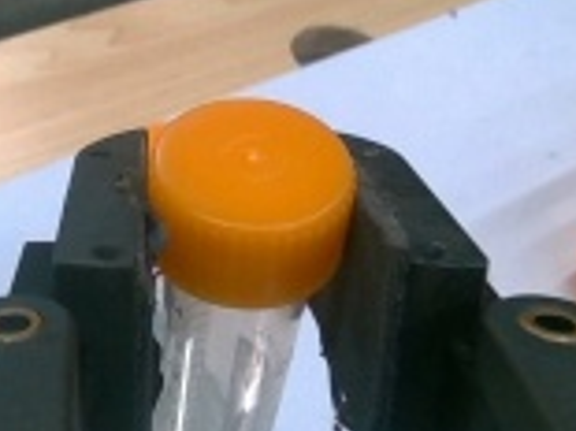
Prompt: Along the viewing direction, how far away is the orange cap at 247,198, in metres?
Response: 0.088m, roughly.

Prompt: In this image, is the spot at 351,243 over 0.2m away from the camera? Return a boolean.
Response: False

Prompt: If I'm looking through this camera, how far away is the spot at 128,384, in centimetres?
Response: Approximately 7.8cm.

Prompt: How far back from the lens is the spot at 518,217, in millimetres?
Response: That's 314mm.

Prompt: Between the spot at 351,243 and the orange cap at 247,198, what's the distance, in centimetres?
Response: Looks like 1.3cm.

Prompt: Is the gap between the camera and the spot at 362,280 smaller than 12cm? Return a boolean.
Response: True

